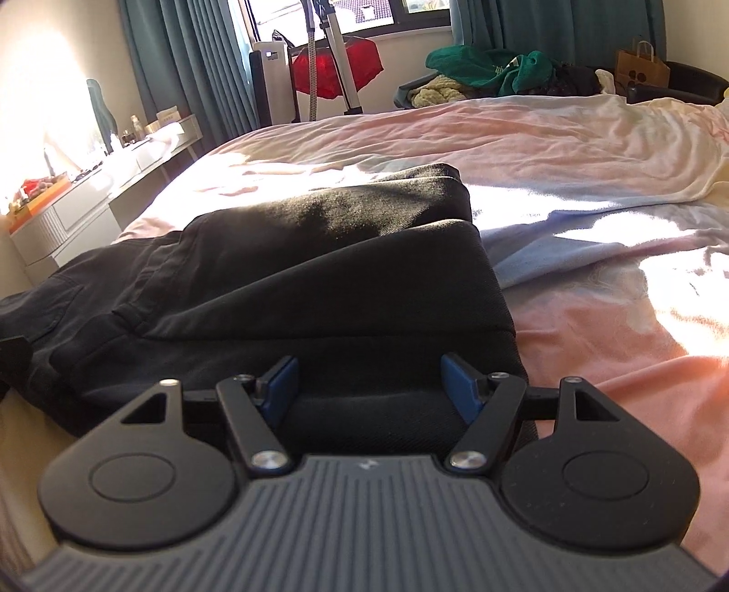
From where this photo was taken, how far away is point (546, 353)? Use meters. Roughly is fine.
Close to 0.17 meters.
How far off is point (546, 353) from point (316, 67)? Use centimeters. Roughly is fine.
Around 135 centimeters, point to point.
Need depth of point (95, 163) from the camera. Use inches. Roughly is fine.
Roughly 43 inches from the viewpoint.
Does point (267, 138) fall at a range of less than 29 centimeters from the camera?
Nope.
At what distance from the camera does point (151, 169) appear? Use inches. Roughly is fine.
The depth is 48 inches.
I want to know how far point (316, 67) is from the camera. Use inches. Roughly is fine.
Around 44 inches.
